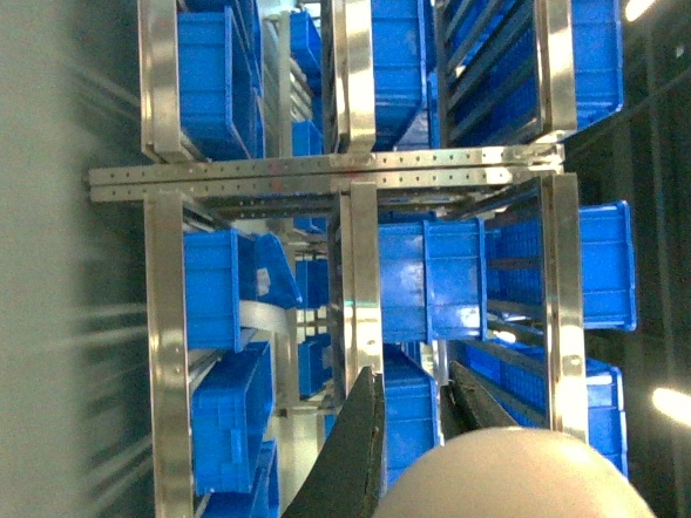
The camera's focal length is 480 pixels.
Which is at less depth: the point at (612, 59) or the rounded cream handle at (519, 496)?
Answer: rounded cream handle at (519, 496)
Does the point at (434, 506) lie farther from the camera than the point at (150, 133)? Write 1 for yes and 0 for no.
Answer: 0
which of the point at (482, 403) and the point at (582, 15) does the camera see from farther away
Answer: point at (582, 15)
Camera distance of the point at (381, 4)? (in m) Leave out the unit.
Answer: 1.31
